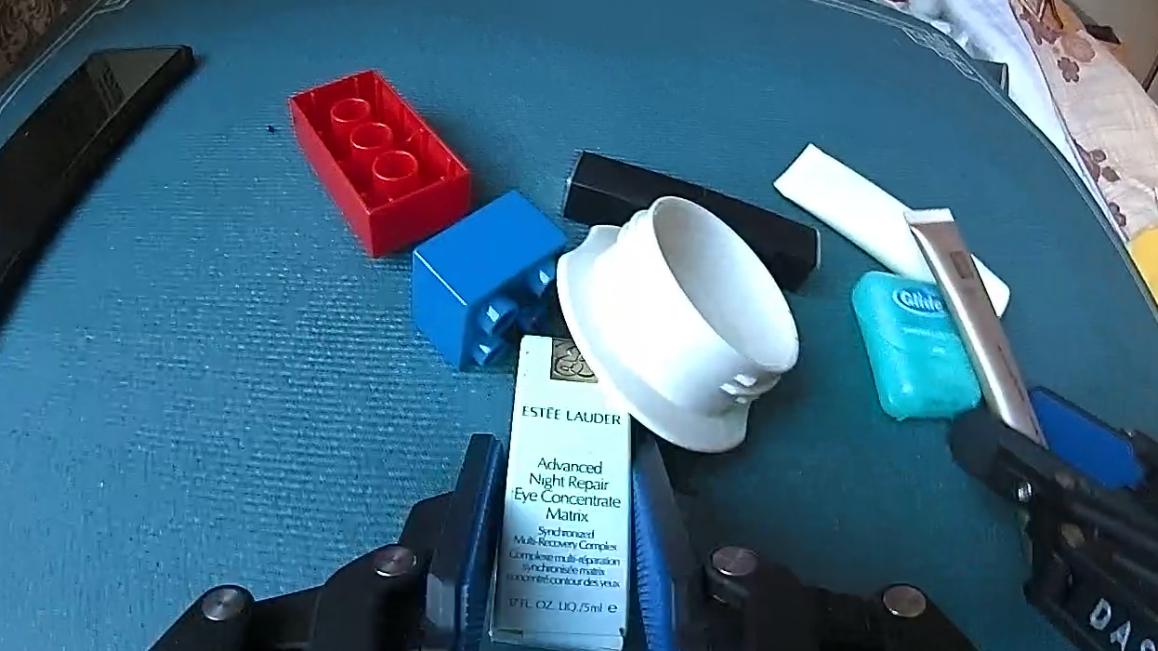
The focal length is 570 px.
Rotate the picture 270 degrees clockwise. Does the white jar end up above or below the blue brick at (485, 277)?
a: below b: above
b
After a left-right flip of the image, is the white jar to the right or left of the blue brick at (485, 277)?
a: right b: left
b
